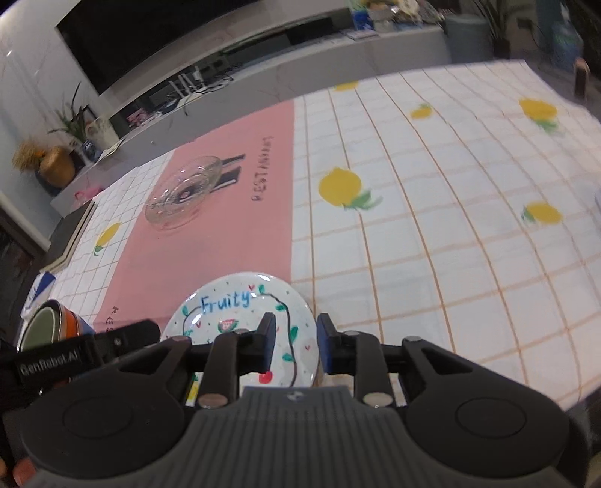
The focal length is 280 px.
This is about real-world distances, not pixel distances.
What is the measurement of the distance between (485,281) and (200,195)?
0.372 meters

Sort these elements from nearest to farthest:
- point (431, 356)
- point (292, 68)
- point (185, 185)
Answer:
point (431, 356) → point (185, 185) → point (292, 68)

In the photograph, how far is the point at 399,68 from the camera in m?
1.207

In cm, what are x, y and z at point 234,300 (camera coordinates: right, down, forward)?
(-5.2, 3.9, 23.0)

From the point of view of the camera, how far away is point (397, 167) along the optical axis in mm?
287

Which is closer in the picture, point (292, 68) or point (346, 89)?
point (346, 89)

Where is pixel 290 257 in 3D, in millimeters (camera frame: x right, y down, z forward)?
(-6, 4, 263)

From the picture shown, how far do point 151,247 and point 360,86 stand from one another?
1.497 feet

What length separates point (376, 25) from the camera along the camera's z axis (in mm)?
1119

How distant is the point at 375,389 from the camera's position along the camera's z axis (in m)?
0.061

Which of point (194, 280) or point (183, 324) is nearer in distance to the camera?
point (183, 324)

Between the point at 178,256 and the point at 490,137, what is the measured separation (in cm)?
41.6

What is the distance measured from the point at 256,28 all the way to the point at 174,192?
143.0 cm

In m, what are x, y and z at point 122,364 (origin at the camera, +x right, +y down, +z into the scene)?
(-0.050, 0.032, 0.065)

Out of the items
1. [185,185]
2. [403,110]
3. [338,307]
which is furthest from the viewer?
[185,185]

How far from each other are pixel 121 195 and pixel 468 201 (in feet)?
2.160

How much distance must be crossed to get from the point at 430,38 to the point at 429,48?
2.51 inches

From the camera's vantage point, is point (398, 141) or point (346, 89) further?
point (346, 89)

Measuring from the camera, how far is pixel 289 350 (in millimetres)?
188

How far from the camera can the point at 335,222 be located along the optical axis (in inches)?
10.60

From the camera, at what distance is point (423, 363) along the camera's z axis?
0.071 m

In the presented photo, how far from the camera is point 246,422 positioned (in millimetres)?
48

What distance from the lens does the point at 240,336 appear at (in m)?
0.095
